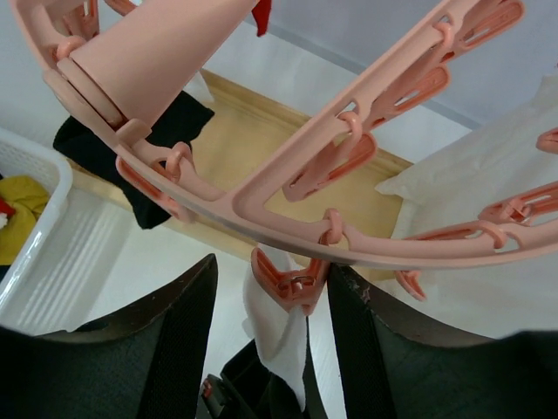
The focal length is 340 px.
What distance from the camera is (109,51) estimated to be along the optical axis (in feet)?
0.378

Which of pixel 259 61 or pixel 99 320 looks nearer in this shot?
pixel 99 320

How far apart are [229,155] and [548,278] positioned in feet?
1.391

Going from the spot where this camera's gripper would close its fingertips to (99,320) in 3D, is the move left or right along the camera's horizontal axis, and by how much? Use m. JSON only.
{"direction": "left", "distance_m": 0.037}

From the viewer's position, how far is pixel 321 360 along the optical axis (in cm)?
49.2

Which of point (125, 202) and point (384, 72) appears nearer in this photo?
point (384, 72)

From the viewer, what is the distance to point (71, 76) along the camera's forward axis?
0.109 m

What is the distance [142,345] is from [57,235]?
19.60 inches

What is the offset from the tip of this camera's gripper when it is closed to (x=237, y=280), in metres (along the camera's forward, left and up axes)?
(0.351, 0.057, -0.079)

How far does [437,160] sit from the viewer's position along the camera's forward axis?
0.438 m

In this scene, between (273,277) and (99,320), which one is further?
(273,277)

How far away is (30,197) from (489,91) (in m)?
0.729

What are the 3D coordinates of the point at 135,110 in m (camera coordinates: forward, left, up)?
(0.122, 0.051, 0.036)

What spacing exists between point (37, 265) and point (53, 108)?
237 millimetres

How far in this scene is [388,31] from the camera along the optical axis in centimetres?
56.4

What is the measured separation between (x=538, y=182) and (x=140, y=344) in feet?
1.202

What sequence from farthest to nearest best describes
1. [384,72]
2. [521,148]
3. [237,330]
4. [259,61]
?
[259,61], [237,330], [521,148], [384,72]

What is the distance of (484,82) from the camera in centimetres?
57.9

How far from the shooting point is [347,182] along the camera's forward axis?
1.850 ft

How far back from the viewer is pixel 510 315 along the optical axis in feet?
0.978

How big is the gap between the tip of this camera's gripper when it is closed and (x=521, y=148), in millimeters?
318

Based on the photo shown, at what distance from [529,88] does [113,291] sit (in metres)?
0.719

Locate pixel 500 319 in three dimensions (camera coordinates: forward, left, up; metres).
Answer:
(0.308, -0.202, -0.097)

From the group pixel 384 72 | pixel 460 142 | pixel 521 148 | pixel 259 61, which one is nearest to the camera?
pixel 384 72

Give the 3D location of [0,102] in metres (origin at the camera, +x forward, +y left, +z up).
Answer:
(0.501, 0.413, 0.163)

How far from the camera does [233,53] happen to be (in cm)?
59.3

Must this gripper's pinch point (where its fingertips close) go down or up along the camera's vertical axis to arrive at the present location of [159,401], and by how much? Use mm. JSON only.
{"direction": "down", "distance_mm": 20}
